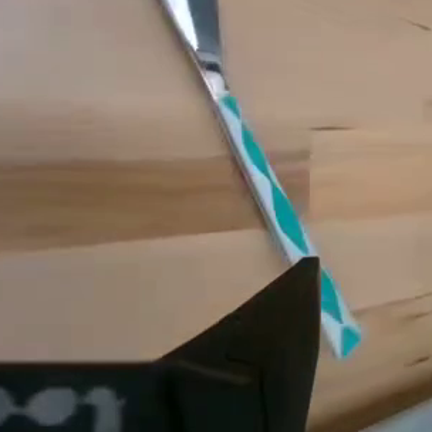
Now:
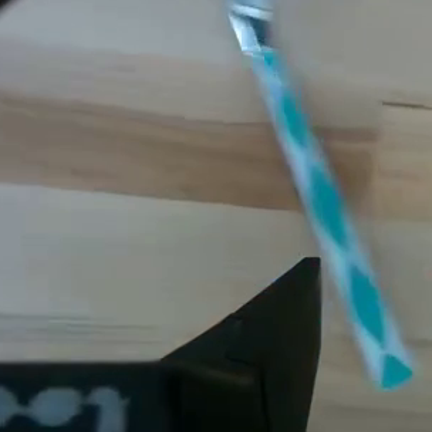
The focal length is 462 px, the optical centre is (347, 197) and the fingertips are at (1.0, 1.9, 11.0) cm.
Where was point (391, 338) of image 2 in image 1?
[345, 314]
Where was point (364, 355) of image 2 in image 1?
[326, 332]
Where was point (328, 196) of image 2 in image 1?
[286, 208]
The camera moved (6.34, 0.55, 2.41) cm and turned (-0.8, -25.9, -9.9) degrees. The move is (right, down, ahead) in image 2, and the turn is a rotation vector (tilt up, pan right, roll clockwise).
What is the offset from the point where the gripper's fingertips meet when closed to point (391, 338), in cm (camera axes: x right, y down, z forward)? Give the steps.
In image 1: (345, 314)
Lens distortion: small
With the camera's turn undone = (345, 314) rotated by (0.8, 25.9, 9.9) degrees = (544, 335)
Disparity in x = 544 − 391 = 153 px
Pixels from centre = 544 − 347 = 197 px
Depth = (focal length × move right − pixels from centre × move ahead) / disparity = (462 × 6.34 − 197 × 2.41) / 153 = (2929.08 − 474.77) / 153 = 2454.31 / 153 = 16.0 cm
Right of the camera = (x − centre x) × depth / focal length = (391 − 347) × 16.0 / 462 = 1.5 cm
Down from the camera = (y − centre y) × depth / focal length = (338 − 197) × 16.0 / 462 = 4.9 cm
From the fingertips = (right, down, depth) − fingertips = (1.5, 4.9, 16.0) − (1.0, 1.9, 11.0) = (0.5, 3.0, 5.0) cm
Between the fingers? no
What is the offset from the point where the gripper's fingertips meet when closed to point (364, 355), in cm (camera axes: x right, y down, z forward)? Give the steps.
In image 1: (326, 332)
Lens distortion: small
With the camera's turn undone = (326, 332) rotated by (0.8, 25.9, 9.9) degrees = (519, 348)
Disparity in x = 519 − 364 = 155 px
Pixels from centre = 519 − 347 = 172 px
Depth = (focal length × move right − pixels from centre × move ahead) / disparity = (462 × 6.34 − 172 × 2.41) / 155 = (2929.08 − 414.52) / 155 = 2514.56 / 155 = 16.2 cm
Right of the camera = (x − centre x) × depth / focal length = (364 − 347) × 16.2 / 462 = 0.6 cm
Down from the camera = (y − centre y) × depth / focal length = (355 − 197) × 16.2 / 462 = 5.5 cm
From the fingertips = (right, down, depth) − fingertips = (0.6, 5.5, 16.2) − (1.0, 1.9, 11.0) = (-0.4, 3.6, 5.2) cm
Between the fingers? no
